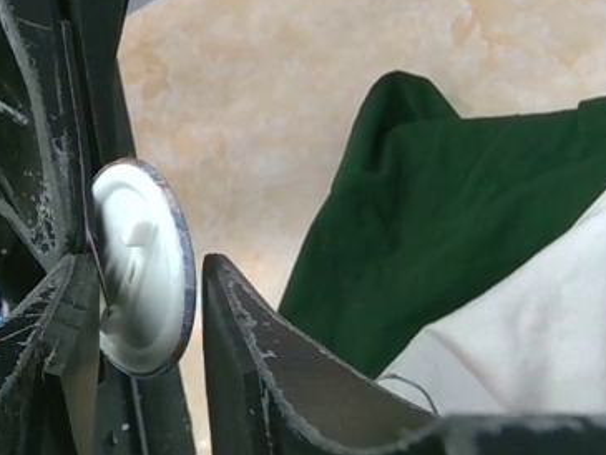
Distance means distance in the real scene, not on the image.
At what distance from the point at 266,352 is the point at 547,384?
0.295m

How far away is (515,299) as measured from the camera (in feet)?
1.223

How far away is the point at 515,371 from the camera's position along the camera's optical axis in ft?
1.200

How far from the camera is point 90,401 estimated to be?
0.131 m

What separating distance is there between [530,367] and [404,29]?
25.7 centimetres

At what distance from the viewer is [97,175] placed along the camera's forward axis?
147 mm

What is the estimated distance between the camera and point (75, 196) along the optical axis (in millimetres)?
145

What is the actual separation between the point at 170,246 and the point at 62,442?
0.130ft

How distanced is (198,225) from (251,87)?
4.69 inches

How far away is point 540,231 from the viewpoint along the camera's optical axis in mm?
384

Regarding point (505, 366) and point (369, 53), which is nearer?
point (505, 366)

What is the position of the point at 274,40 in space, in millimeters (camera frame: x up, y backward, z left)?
(146, -558, 23)

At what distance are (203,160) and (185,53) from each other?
0.119m

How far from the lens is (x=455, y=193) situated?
42.7cm

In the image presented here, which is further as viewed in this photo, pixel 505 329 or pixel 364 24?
pixel 364 24

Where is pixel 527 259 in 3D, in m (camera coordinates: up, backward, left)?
(-0.015, -0.385, -0.108)

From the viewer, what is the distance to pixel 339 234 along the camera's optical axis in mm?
429

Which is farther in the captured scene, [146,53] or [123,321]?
[146,53]

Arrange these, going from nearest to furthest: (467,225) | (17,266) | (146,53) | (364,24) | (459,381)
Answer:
(459,381), (467,225), (17,266), (364,24), (146,53)

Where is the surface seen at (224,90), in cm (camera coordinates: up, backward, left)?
(10.6, -55.2, 6.1)

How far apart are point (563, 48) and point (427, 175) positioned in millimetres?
119

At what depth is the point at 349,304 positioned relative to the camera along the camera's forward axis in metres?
0.427

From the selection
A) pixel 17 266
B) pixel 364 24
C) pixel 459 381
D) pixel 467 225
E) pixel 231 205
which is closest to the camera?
pixel 459 381
